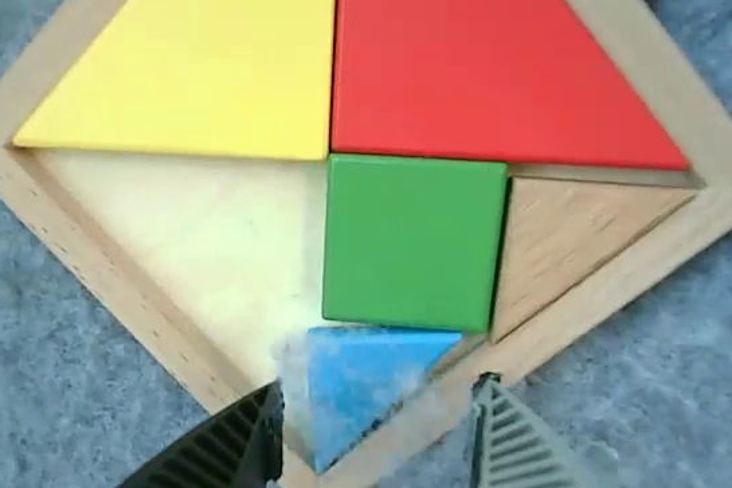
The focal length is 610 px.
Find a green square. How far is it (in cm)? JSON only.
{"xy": [414, 239], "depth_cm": 12.3}
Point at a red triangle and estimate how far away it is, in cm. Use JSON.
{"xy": [490, 74], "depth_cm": 11.2}
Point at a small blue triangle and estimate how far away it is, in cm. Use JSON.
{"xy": [360, 381], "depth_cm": 12.7}
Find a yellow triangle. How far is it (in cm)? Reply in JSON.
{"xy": [208, 74], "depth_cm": 12.0}
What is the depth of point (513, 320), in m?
0.129
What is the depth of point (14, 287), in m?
0.151
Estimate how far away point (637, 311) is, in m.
0.130
